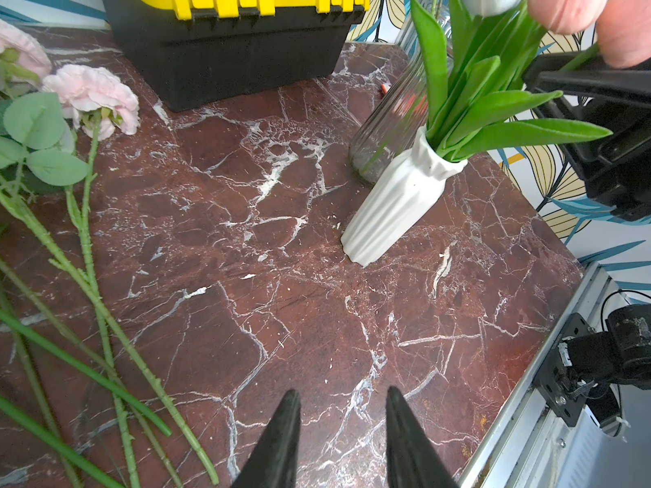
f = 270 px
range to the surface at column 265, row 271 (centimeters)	33
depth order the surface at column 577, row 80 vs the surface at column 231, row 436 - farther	surface at column 231, row 436
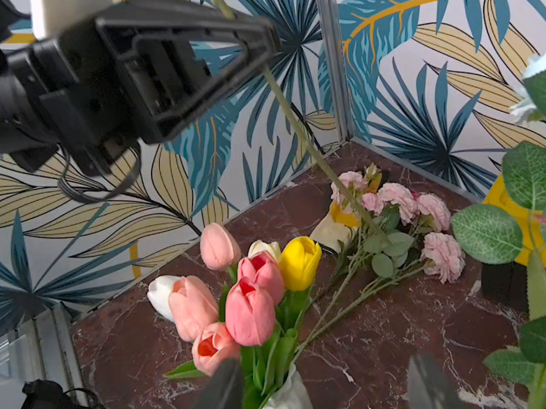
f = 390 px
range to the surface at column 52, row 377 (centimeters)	73
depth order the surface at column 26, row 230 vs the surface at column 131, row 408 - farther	surface at column 26, row 230
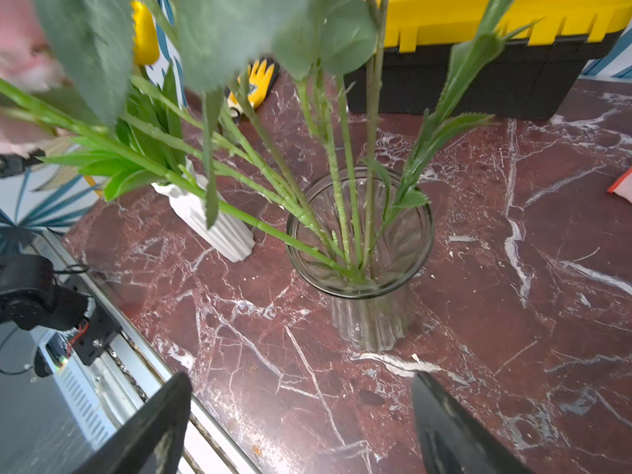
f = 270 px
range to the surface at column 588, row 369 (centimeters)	30
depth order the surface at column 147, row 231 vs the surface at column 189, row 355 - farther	surface at column 147, row 231
